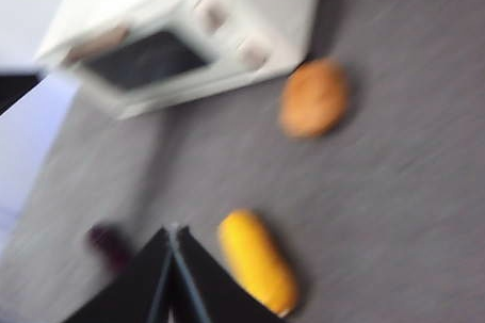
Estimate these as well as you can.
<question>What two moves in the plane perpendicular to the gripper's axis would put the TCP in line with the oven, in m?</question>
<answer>The alignment correction needed for the oven in the tool frame is 0.016 m to the right and 0.019 m up.</answer>
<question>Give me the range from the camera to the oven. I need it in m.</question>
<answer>Seen from the camera, the oven lies at a depth of 0.540 m.</answer>
